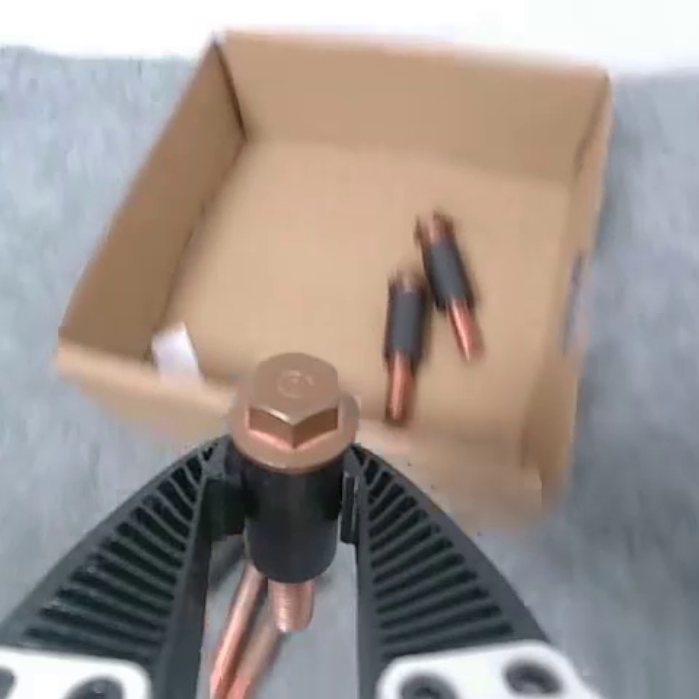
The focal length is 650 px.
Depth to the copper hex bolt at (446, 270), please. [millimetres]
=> 306 mm
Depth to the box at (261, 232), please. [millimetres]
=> 346 mm
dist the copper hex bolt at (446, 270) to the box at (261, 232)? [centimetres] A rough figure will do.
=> 10 cm
